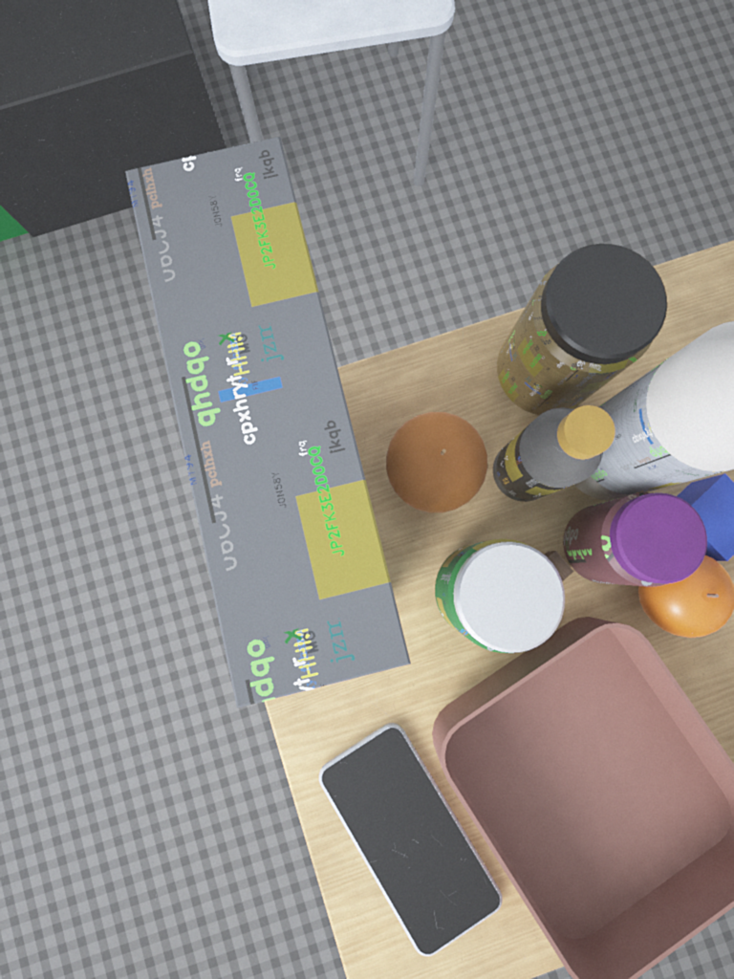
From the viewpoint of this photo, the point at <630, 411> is 362 mm away.
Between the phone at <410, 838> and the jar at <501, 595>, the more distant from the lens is the phone.
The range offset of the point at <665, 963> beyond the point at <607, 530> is 861 mm.
